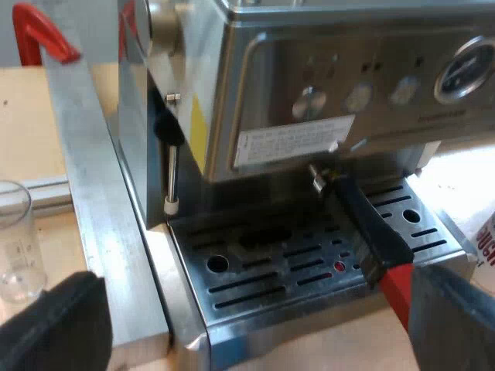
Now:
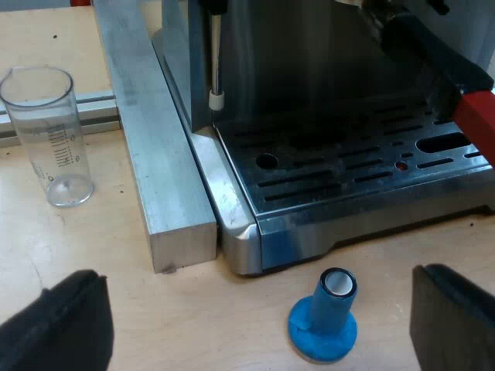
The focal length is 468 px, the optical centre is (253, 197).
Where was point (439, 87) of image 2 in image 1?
[368, 255]
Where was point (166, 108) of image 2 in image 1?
[121, 202]
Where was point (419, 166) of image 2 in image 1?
[355, 266]
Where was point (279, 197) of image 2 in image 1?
[228, 303]
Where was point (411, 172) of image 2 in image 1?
[348, 273]
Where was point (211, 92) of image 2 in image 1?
[166, 199]
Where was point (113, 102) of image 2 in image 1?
[67, 188]
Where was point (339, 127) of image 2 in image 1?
[285, 223]
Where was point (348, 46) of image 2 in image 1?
hidden
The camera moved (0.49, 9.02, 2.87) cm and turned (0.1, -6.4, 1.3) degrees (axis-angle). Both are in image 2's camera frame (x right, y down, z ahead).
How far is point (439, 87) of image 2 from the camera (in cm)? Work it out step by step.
Match in image 1: (368, 255)
Lens distortion: small
With the camera's turn undone = (368, 255) rotated by (-0.1, 6.4, -1.3) degrees = (427, 255)
Shift in y = 255 - 87 = 168 px
Pixels from centre = 255 - 197 = 58 px
Depth = (focal length × move down - pixels from centre × move ahead) / shift = (468 × 9.02 - 58 × 2.87) / 168 = (4221.36 - 166.46) / 168 = 4054.9 / 168 = 24.1 cm
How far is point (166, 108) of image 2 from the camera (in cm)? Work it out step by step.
Match in image 1: (121, 202)
Lens distortion: small
With the camera's turn undone = (121, 202) rotated by (-0.1, 6.4, -1.3) degrees = (176, 205)
Shift in y = 205 - 108 = 97 px
Pixels from centre = 205 - 197 = 8 px
Depth = (focal length × move down - pixels from centre × move ahead) / shift = (468 × 9.02 - 8 × 2.87) / 97 = (4221.36 - 22.96) / 97 = 4198.4 / 97 = 43.3 cm
